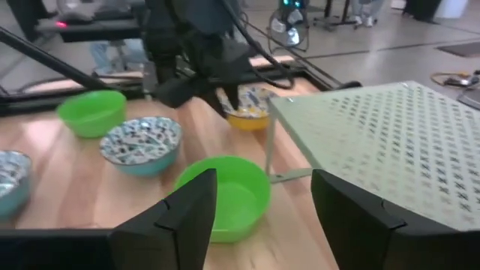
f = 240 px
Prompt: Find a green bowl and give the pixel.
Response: (224, 196)

